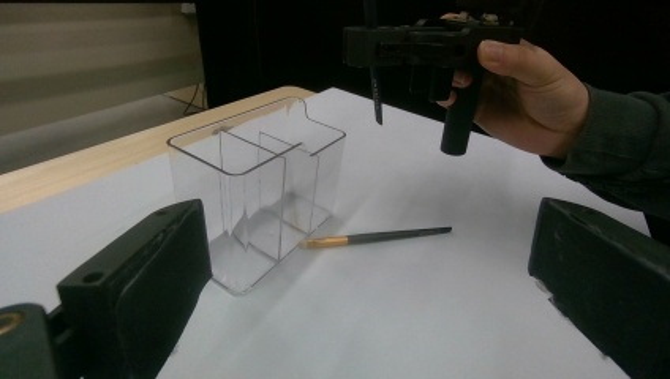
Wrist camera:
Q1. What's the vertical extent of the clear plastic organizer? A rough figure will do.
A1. Approx. 10 cm

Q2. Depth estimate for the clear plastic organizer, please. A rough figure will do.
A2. Approx. 20 cm

